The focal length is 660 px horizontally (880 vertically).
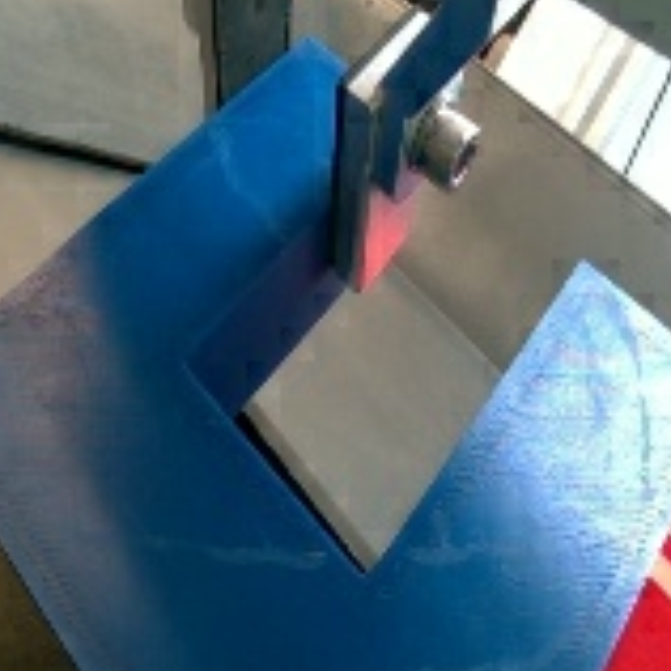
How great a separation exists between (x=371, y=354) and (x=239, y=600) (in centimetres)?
26.7

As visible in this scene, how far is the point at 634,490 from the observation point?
15.6 cm

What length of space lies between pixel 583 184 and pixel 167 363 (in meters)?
0.454

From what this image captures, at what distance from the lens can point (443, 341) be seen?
1.686 feet

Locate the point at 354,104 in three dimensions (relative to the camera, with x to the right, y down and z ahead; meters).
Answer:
(0.004, -0.042, 0.161)

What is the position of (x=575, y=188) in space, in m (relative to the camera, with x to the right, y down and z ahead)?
(0.187, -0.086, 0.539)

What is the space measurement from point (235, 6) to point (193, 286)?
67mm

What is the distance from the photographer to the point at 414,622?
13.7cm

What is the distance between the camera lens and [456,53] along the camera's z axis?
0.530 feet

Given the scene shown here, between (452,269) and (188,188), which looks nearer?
(188,188)

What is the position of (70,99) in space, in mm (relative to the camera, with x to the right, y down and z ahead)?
(-135, -90, 325)

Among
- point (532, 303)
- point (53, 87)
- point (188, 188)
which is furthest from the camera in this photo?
point (532, 303)

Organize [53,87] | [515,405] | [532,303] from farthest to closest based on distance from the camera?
[532,303], [53,87], [515,405]

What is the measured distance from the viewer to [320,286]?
205mm

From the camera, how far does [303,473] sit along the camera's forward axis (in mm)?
148

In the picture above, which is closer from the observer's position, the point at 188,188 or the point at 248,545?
the point at 248,545

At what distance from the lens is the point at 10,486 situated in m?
0.141

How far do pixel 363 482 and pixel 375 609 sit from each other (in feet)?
0.469

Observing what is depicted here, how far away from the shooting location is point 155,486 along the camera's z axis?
14.4 centimetres

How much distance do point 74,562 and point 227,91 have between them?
0.391 ft

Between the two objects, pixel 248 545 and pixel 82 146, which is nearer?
pixel 248 545

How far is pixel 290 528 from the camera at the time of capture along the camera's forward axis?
0.144m

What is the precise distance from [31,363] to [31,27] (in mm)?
206
